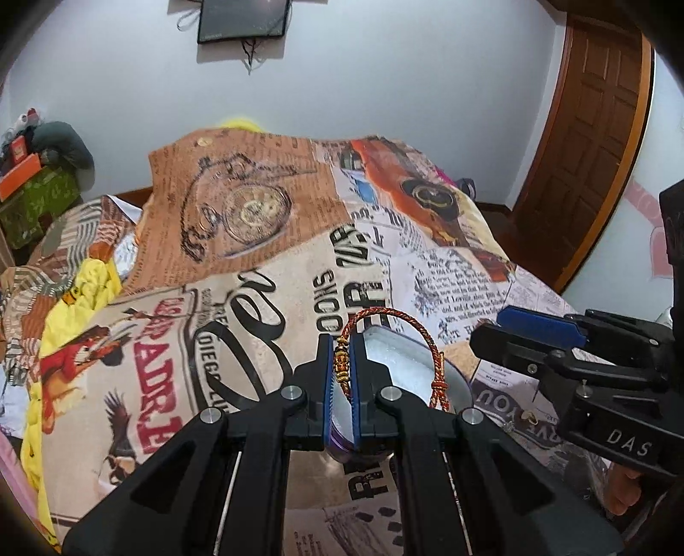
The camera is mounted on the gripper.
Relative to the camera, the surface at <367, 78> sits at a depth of 1.04m.
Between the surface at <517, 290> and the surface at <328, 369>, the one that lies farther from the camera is the surface at <517, 290>.
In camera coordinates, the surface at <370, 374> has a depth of 0.09m.
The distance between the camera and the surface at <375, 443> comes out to 0.06m.
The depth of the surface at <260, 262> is 0.39m.
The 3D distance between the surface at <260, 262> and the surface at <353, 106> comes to 1.15m.
